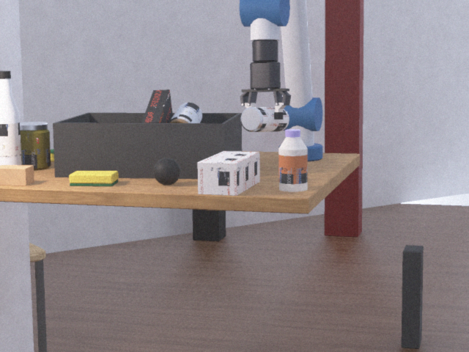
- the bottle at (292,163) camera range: 1.95 meters
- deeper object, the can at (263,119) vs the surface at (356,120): the surface at (356,120)
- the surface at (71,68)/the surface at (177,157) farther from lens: the surface at (71,68)
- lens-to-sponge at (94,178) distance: 2.05 meters
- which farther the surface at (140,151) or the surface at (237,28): the surface at (237,28)
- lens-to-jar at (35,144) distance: 2.28 meters
